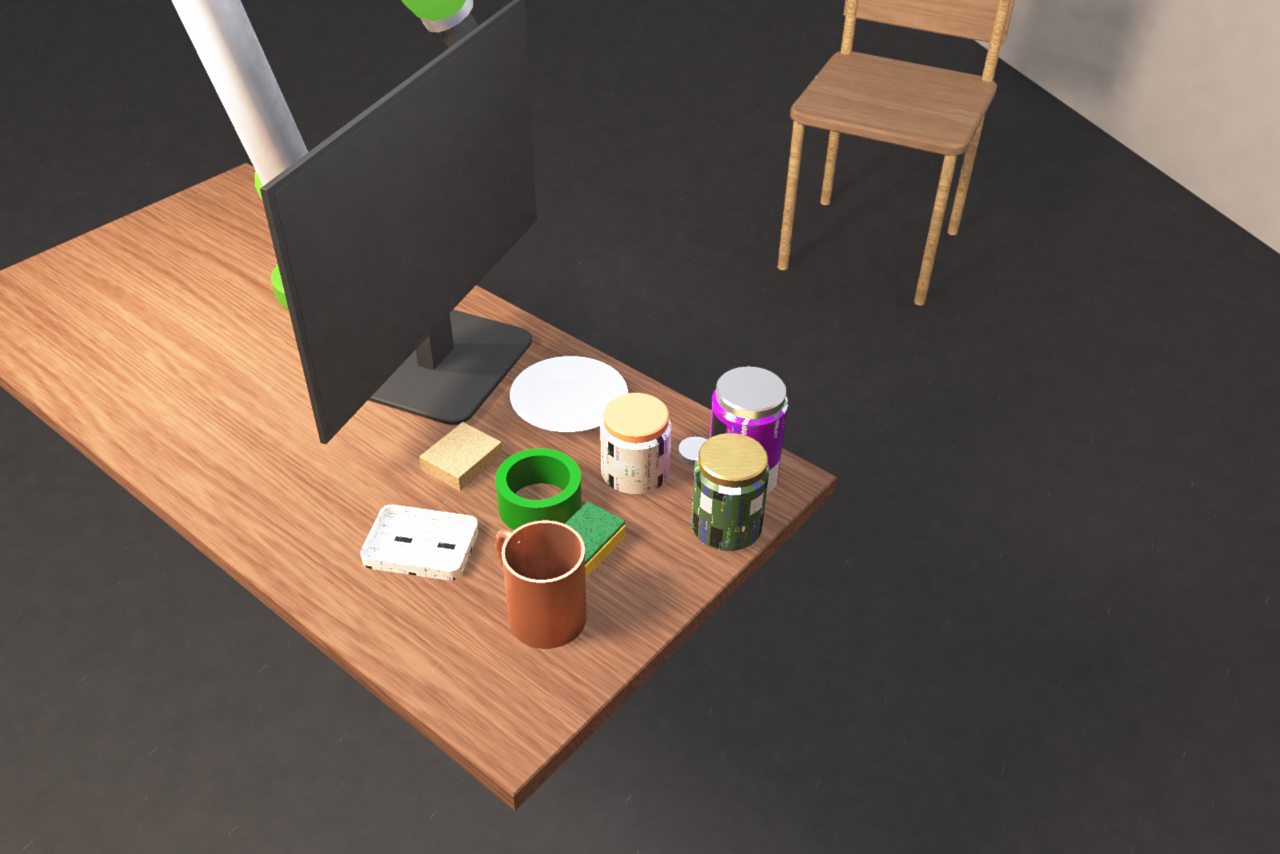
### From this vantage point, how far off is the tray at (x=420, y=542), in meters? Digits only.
1.32

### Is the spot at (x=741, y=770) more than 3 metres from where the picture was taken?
No

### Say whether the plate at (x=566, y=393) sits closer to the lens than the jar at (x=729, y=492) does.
No

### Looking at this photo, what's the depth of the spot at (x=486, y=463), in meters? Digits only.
1.41

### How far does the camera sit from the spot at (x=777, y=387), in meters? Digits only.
1.31

